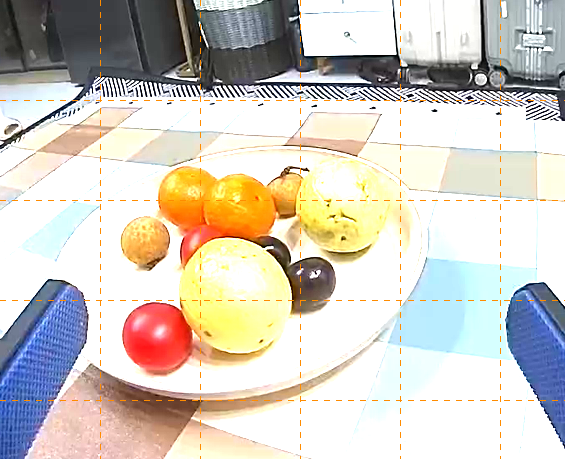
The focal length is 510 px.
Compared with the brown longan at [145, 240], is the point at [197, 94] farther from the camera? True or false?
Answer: True.
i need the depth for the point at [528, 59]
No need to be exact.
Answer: 1499 millimetres.
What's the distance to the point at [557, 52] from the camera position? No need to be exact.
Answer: 1446 millimetres.
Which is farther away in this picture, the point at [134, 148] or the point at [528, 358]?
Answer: The point at [134, 148].
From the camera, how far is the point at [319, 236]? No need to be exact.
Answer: 268 millimetres.
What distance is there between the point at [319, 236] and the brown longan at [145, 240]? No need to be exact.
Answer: 101 millimetres.
